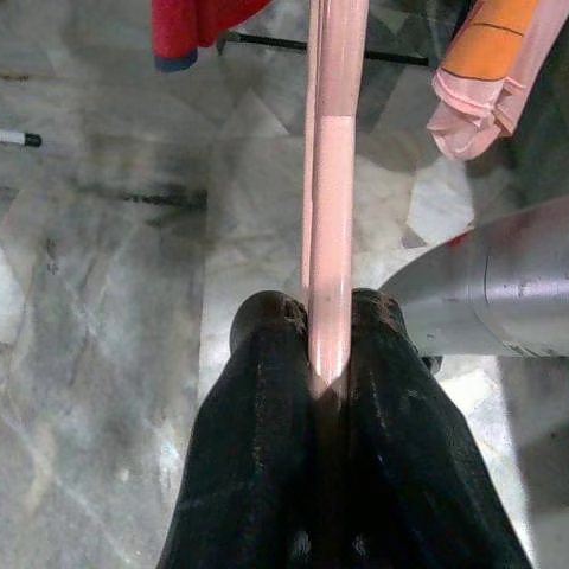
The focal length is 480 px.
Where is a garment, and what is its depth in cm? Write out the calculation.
Location: (486, 74)
Opposite edges: (449, 49), (530, 87)
Span in the image = sqrt((530 - 449)**2 + (87 - 49)**2) = 89 px
True span ~ 11.5 cm
Depth = focal length * true span / span in the image = 480 * 11.5 / 89 = 62.0 cm
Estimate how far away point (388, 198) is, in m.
0.989
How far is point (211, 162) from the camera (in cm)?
97.4
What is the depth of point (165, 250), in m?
0.876
